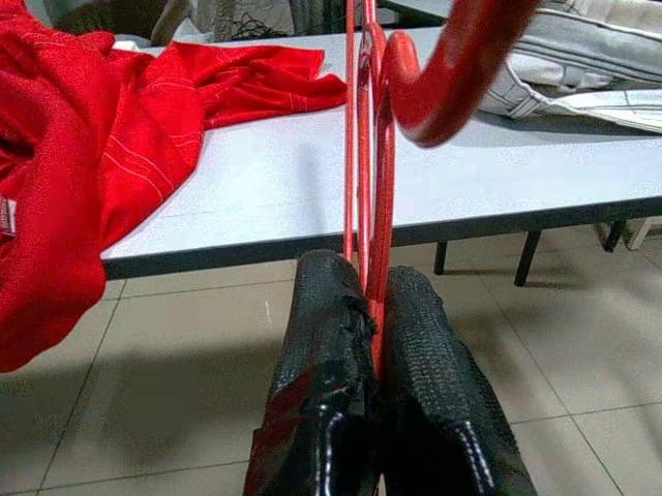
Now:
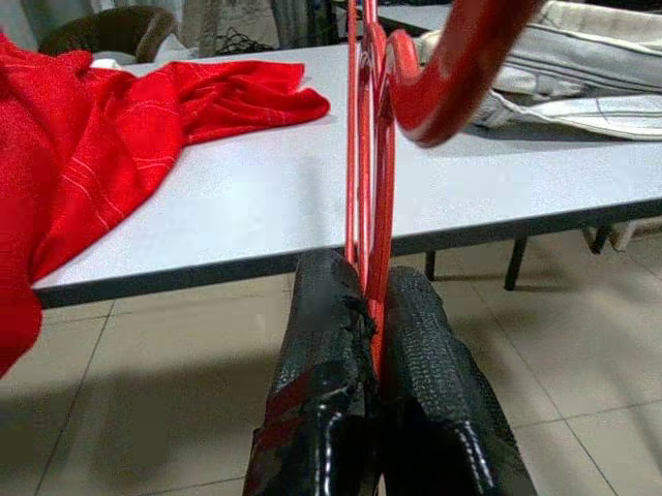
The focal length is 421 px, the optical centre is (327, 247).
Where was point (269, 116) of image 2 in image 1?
[292, 101]
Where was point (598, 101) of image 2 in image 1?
[626, 94]
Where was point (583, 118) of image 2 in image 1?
[611, 111]
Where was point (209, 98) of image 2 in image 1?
[231, 82]
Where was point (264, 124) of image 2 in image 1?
[287, 109]
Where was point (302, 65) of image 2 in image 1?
[322, 51]
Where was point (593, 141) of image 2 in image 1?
[620, 134]
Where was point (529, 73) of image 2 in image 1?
[556, 64]
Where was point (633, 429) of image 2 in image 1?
[640, 428]
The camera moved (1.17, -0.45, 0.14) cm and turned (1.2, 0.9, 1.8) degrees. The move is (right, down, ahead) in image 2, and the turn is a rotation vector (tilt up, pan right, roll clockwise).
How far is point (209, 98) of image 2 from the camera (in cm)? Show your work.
Same point in image 1: (231, 82)
Lens distortion: small
Corrected for the turn = (231, 82) rotated by (-1.2, -0.9, -1.8) degrees = (220, 95)
Disparity in x = 220 - 209 = 11 px
Pixels from centre = 220 - 327 = -107 px
Depth = (focal length · move right - pixels from centre · move ahead) / disparity = (421 · 1.17 - (-107) · 0.14) / 11 = (492.57 - (-14.98)) / 11 = 507.55 / 11 = 46.1 cm
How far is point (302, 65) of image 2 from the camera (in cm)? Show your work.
Same point in image 1: (322, 51)
Lens distortion: small
Corrected for the turn = (322, 51) rotated by (-1.2, -0.9, -1.8) degrees = (310, 62)
Disparity in x = 310 - 302 = 8 px, too small to triangulate
Depth ≈ 60.8 cm
